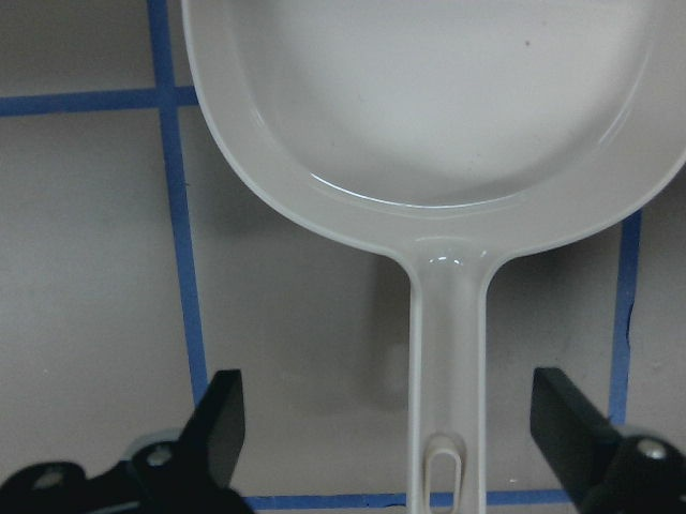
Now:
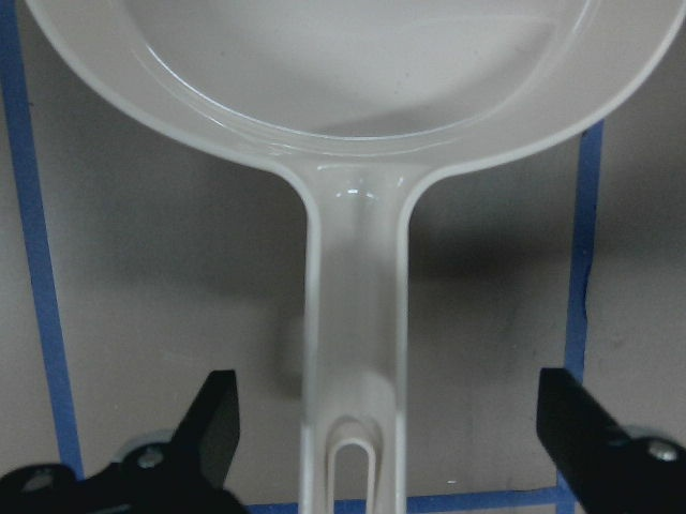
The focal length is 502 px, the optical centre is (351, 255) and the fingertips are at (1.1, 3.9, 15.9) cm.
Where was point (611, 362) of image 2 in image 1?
[651, 384]
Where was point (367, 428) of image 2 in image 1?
[454, 441]
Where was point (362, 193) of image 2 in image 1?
[451, 259]
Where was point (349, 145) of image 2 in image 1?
[434, 212]
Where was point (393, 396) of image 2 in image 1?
[476, 417]
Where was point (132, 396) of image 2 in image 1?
[256, 407]
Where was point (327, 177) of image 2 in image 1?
[423, 246]
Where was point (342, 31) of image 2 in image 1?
[426, 123]
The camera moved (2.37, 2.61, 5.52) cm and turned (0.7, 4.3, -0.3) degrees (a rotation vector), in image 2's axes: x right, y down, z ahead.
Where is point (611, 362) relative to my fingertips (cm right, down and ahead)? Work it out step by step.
Same point in image 1: (651, 384)
Lens distortion: small
Corrected for the turn = (651, 384) rotated by (-0.7, -4.3, 0.3) degrees = (602, 387)
Shift in y = 387 − 362 = 25 px
Pixels from centre = 387 − 255 = 132 px
Depth = (focal length × move down − pixels from centre × move ahead) / shift = (502 × 2.61 − 132 × 5.52) / 25 = (1310.22 − 728.64) / 25 = 581.58 / 25 = 23.3 cm
Right of the camera = (x − centre x) × depth / focal length = (611 − 351) × 23.3 / 502 = 12.1 cm
Down from the camera = (y − centre y) × depth / focal length = (362 − 255) × 23.3 / 502 = 5.0 cm
From the fingertips = (right, down, depth) − fingertips = (12.1, 5.0, 23.3) − (1.1, 3.9, 15.9) = (11.0, 1.1, 7.4) cm
If I closed now, would that point be between the fingertips? no
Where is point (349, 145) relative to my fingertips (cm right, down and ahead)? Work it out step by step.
Same point in image 1: (434, 212)
Lens distortion: small
Corrected for the turn = (434, 212) rotated by (-0.7, -4.3, 0.3) degrees = (396, 219)
Shift in y = 219 − 145 = 74 px
Pixels from centre = 219 − 255 = -36 px
Depth = (focal length × move down − pixels from centre × move ahead) / shift = (502 × 2.61 − (-36) × 5.52) / 74 = (1310.22 − (-198.72)) / 74 = 1508.94 / 74 = 20.4 cm
Right of the camera = (x − centre x) × depth / focal length = (349 − 351) × 20.4 / 502 = -0.1 cm
Down from the camera = (y − centre y) × depth / focal length = (145 − 255) × 20.4 / 502 = -4.5 cm
From the fingertips = (right, down, depth) − fingertips = (-0.1, -4.5, 20.4) − (1.1, 3.9, 15.9) = (-1.2, -8.4, 4.5) cm
If I closed now, would that point be between the fingertips? no
